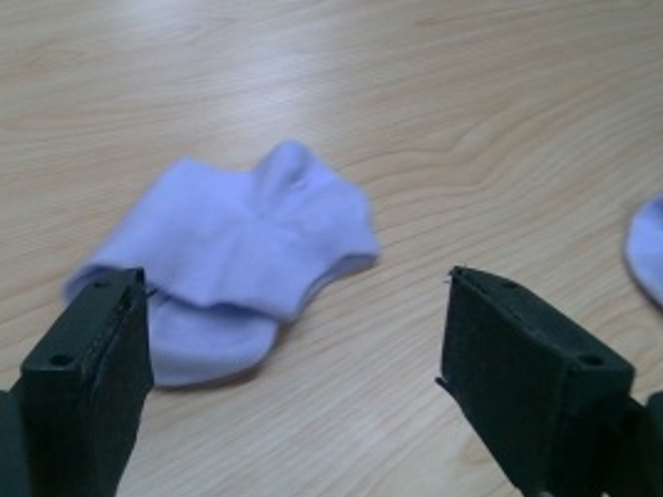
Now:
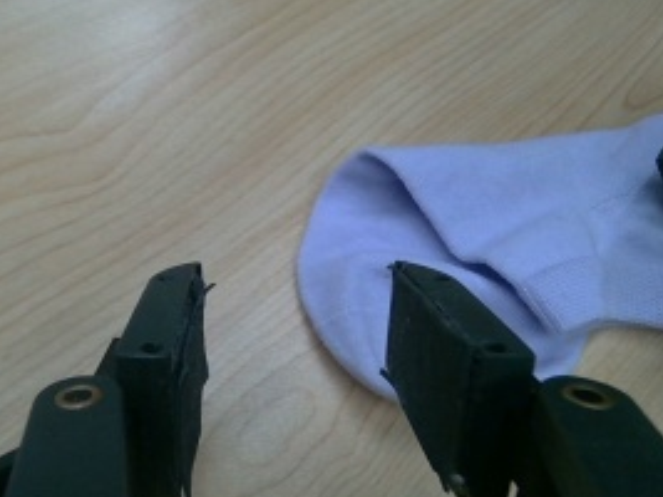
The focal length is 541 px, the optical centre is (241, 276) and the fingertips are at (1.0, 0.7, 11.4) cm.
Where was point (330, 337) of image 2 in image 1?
out of view
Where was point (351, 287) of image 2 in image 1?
out of view
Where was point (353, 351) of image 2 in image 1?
out of view
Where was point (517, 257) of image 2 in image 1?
out of view
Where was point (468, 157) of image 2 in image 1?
out of view
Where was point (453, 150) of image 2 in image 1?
out of view
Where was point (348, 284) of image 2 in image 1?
out of view
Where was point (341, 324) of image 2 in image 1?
out of view
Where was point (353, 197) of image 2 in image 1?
[661, 219]
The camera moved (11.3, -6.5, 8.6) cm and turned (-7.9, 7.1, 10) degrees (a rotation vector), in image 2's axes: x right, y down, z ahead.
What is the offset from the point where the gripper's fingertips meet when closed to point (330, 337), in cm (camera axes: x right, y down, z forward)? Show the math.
Same point in image 1: out of view, so can't triangulate
Estimated depth ≈ 14.2 cm
Right of the camera = (x - centre x) × depth / focal length = (330 - 241) × 14.2 / 541 = 2.3 cm
Down from the camera = (y - centre y) × depth / focal length = (337 - 276) × 14.2 / 541 = 1.6 cm
Offset = (right, down, depth) - fingertips = (2.3, 1.6, 14.2) - (1.0, 0.7, 11.4) = (1.3, 0.9, 2.8) cm
Between the fingers? no
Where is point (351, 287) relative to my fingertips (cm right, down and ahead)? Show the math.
Same point in image 1: out of view, so can't triangulate
Estimated depth ≈ 14.8 cm
Right of the camera = (x - centre x) × depth / focal length = (351 - 241) × 14.8 / 541 = 3.0 cm
Down from the camera = (y - centre y) × depth / focal length = (287 - 276) × 14.8 / 541 = 0.3 cm
Offset = (right, down, depth) - fingertips = (3.0, 0.3, 14.8) - (1.0, 0.7, 11.4) = (2.0, -0.4, 3.4) cm
Between the fingers? no
